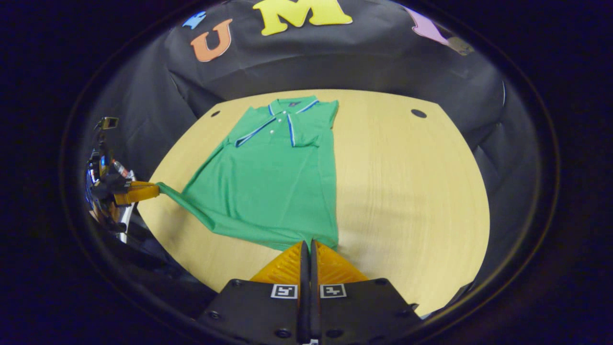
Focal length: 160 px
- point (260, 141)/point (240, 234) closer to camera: point (240, 234)
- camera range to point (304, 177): 11.0 in
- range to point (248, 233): 8.6 in
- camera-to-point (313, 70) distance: 18.1 in
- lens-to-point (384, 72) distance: 14.7 in
